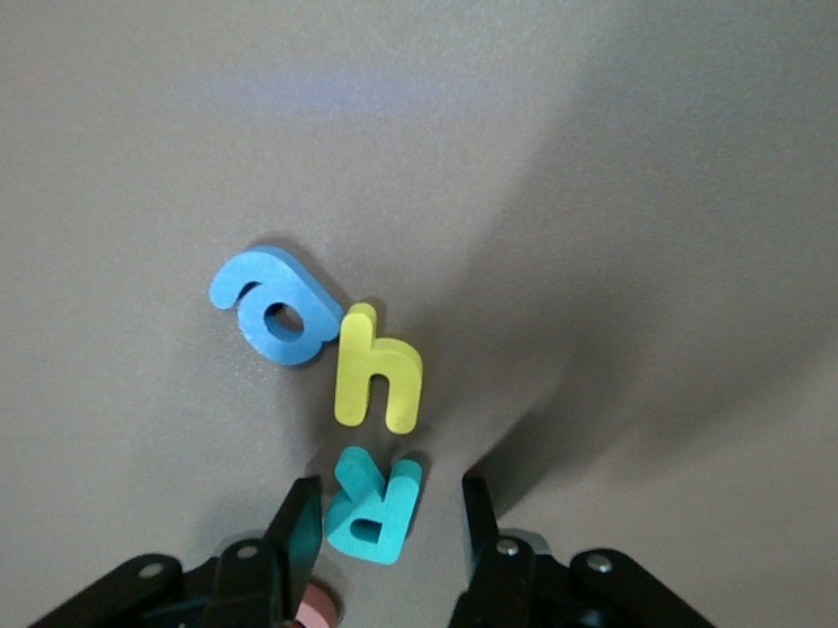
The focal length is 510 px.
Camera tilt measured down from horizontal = 71°
